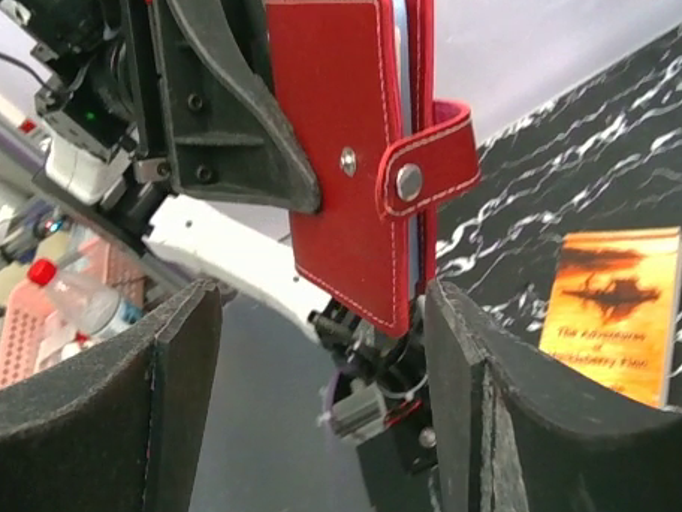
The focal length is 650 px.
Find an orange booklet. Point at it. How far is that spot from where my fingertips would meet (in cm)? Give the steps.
Where the fingertips would meet: at (319, 295), depth ~ 14.9 cm
Orange booklet: at (619, 271), depth ~ 58.2 cm
Forward = object depth - fingertip depth = 58.2 - 14.9 = 43.3 cm
Right of the fingertips ~ 24.7 cm
Down from the fingertips ~ 3.1 cm
Distance = sqrt(forward**2 + right**2 + down**2) = sqrt(43.3**2 + 24.7**2 + 3.1**2) = 49.9 cm
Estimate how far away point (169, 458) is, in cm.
10.2
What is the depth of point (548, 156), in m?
0.742
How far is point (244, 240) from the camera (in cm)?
59.7
